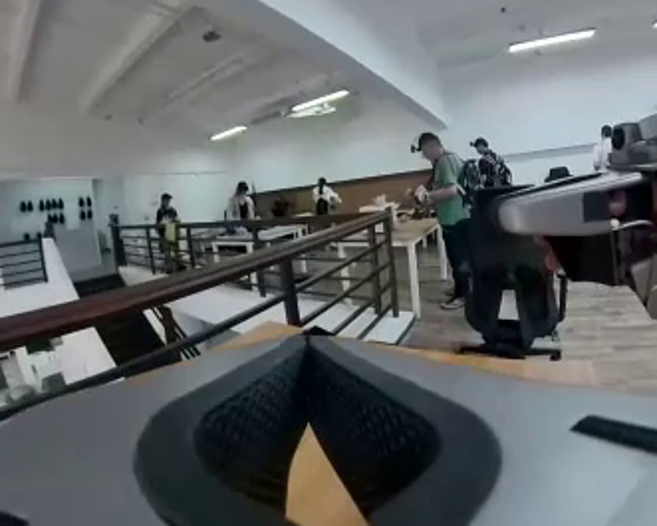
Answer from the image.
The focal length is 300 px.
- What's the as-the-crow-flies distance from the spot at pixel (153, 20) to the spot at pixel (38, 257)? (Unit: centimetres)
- Approx. 480 cm
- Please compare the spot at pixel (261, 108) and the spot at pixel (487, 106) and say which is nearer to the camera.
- The spot at pixel (487, 106)
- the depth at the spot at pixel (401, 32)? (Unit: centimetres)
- Approx. 285 cm
